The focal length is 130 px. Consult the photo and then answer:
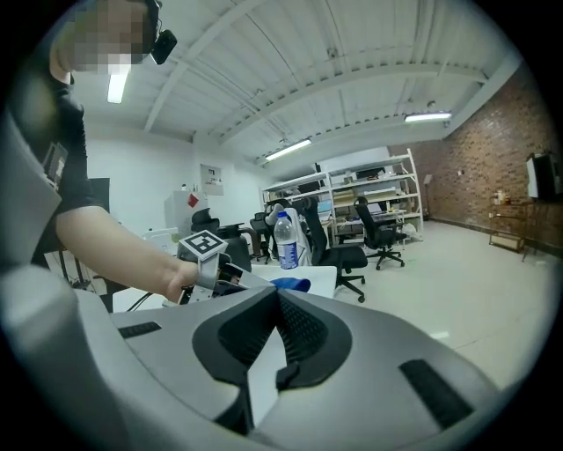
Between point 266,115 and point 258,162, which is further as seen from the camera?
point 258,162

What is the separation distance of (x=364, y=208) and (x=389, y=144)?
8.825 feet

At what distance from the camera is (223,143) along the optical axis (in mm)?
2475

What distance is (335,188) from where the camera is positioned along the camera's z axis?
2.863m

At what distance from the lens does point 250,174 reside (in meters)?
3.589

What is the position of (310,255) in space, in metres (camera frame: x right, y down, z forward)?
(0.401, 0.443, 1.647)

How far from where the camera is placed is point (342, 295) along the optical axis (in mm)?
1296

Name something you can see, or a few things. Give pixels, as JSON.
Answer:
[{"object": "cloth", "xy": [287, 284]}]

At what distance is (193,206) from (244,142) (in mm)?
2138

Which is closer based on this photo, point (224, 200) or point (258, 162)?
point (224, 200)

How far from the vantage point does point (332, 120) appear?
2.416 metres

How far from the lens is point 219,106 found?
1661mm

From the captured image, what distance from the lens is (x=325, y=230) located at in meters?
2.114

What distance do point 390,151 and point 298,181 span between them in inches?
149.26

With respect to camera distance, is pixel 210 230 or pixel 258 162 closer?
pixel 210 230

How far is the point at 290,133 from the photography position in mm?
2849

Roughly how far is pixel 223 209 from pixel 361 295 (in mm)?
2603

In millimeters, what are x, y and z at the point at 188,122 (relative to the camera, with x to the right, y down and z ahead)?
(-1653, -1791, 1782)
